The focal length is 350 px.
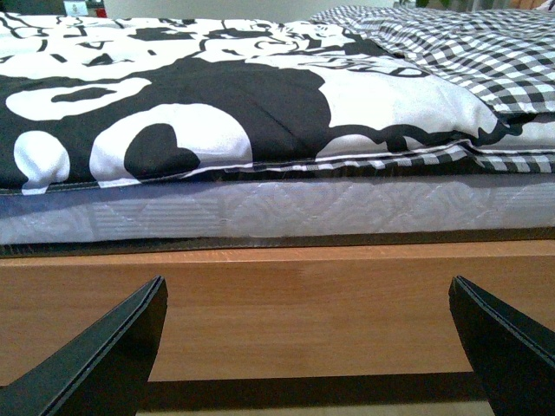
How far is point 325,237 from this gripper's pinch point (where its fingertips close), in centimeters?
19.4

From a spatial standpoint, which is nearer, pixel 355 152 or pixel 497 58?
pixel 355 152

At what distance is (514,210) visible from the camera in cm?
29.0

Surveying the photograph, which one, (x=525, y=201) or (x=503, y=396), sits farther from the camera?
(x=525, y=201)

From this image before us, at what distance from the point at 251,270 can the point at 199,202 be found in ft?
0.220

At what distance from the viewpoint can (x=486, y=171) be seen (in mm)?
270

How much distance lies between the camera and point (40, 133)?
244mm

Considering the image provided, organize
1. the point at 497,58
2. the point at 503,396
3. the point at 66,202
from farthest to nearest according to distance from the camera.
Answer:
the point at 497,58, the point at 66,202, the point at 503,396

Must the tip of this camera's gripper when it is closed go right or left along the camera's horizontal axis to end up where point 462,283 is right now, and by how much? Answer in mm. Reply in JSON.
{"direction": "right", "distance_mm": 43}

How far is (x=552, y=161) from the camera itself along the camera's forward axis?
0.895 feet

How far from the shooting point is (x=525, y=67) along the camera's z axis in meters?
0.315

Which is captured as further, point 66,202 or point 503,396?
point 66,202

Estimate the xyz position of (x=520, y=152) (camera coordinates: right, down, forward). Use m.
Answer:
(0.195, -0.047, 0.274)

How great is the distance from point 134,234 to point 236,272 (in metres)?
0.084

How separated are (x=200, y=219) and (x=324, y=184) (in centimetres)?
10.0

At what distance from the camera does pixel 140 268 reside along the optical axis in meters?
0.261

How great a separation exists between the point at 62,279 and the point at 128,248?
5.4 cm

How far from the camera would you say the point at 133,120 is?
0.253 m

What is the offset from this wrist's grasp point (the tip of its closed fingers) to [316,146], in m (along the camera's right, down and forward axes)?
(0.020, -0.070, 0.149)

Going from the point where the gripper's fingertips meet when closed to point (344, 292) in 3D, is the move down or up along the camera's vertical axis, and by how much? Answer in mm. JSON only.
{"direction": "down", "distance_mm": 46}

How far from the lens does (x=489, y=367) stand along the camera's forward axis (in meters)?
0.084

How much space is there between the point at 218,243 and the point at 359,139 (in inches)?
5.38

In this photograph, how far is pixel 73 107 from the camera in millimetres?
268

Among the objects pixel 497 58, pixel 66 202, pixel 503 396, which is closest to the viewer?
pixel 503 396

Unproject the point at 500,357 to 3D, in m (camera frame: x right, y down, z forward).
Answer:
(0.052, 0.034, 0.080)

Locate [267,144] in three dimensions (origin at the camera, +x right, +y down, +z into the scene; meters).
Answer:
(-0.007, -0.048, 0.244)

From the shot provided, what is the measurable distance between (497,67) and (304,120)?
0.217 meters
